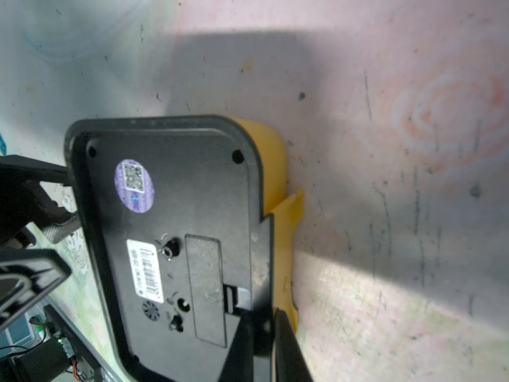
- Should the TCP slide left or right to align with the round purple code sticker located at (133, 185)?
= left
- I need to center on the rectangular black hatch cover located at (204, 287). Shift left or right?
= left
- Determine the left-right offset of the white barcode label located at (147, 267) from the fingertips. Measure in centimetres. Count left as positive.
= +6.3
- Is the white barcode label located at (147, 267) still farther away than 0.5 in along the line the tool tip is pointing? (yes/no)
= Yes
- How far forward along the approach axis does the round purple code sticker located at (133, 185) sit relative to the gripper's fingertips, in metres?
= 0.035
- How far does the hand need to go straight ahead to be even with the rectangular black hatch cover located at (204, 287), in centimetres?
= 1.5
